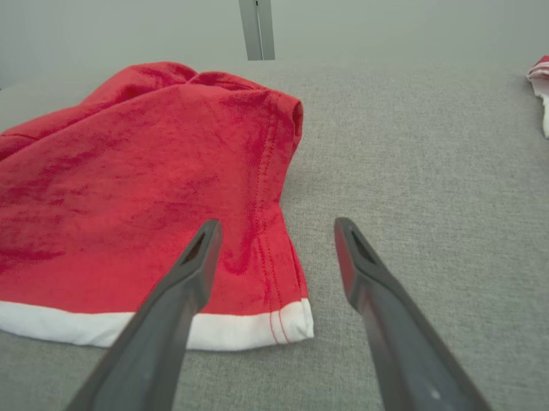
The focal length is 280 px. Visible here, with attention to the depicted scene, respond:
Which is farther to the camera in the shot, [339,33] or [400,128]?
[339,33]

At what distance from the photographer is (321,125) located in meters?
0.25

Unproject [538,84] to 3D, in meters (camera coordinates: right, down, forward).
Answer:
(0.255, -0.117, 0.269)

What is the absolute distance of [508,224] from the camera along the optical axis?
170 mm

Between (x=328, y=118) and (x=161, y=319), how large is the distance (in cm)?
23.4

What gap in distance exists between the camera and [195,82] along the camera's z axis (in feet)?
0.73

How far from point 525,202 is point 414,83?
0.17 meters

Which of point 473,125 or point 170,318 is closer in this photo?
point 170,318

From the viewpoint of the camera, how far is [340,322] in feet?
0.47

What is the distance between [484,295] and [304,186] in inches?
4.69

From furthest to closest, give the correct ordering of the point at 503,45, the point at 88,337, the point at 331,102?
the point at 503,45
the point at 331,102
the point at 88,337

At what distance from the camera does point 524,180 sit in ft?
0.63

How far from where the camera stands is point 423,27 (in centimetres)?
59.2

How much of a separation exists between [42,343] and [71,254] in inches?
2.13

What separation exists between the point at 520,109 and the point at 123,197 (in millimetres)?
334

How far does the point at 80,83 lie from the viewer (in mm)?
401

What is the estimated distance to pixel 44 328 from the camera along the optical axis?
0.494 feet

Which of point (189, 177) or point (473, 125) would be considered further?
point (473, 125)

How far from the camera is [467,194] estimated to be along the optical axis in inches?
7.35

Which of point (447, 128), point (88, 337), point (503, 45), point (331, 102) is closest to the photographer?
point (88, 337)

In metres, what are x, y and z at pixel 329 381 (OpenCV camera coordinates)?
(0.025, 0.082, 0.131)

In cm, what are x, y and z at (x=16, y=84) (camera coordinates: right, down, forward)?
(-44.8, -21.1, 45.9)
